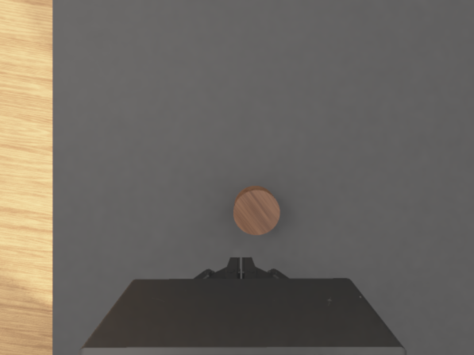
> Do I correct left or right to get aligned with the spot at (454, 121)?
Right
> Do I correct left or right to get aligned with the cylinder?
Right
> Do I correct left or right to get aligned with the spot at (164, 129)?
Left
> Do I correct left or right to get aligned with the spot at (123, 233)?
Left
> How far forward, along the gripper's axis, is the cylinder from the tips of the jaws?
2.9 cm
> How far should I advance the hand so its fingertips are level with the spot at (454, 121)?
5.6 cm
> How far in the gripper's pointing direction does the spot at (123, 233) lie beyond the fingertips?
5.3 cm
